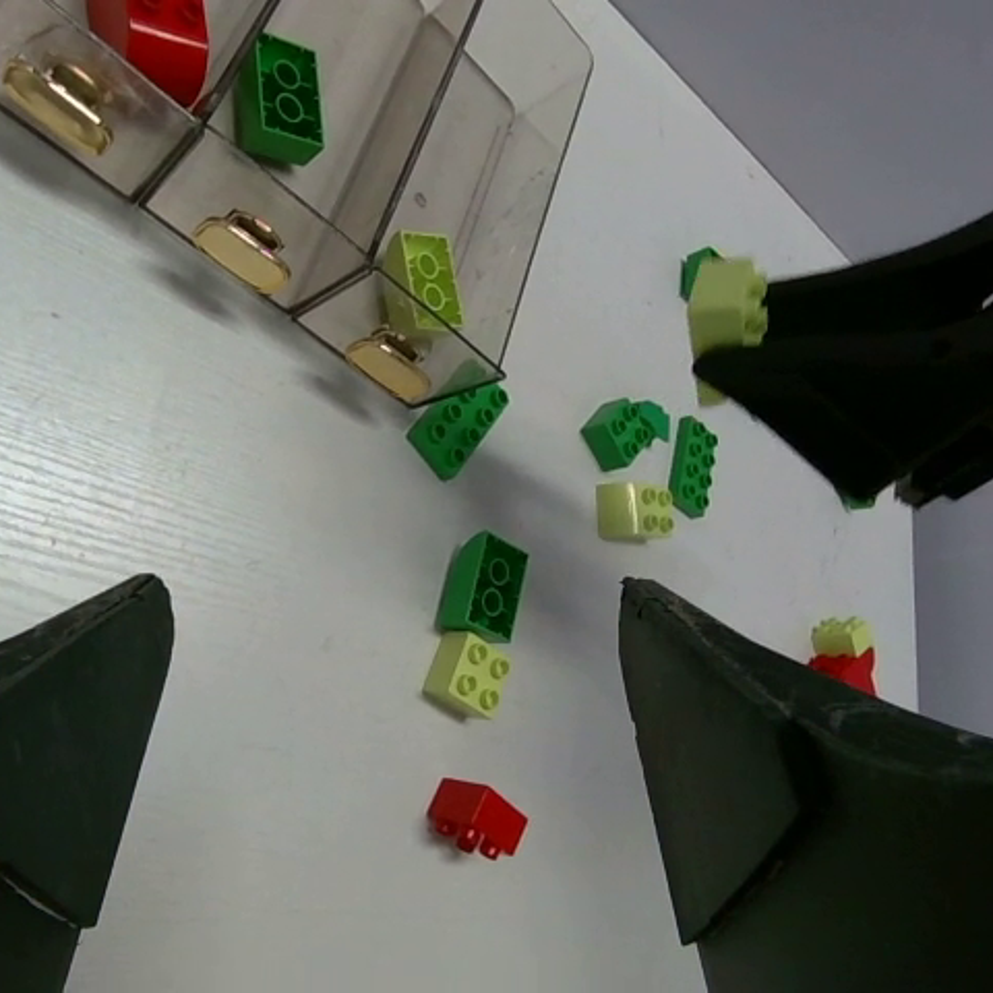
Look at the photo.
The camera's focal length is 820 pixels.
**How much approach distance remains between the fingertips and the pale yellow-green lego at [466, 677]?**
3.8in

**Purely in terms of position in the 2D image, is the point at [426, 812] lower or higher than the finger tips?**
lower

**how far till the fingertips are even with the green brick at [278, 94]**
11.3in

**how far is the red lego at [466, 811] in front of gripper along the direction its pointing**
1.7in

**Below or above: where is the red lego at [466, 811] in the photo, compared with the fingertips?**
below

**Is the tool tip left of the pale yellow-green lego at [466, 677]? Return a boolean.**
true

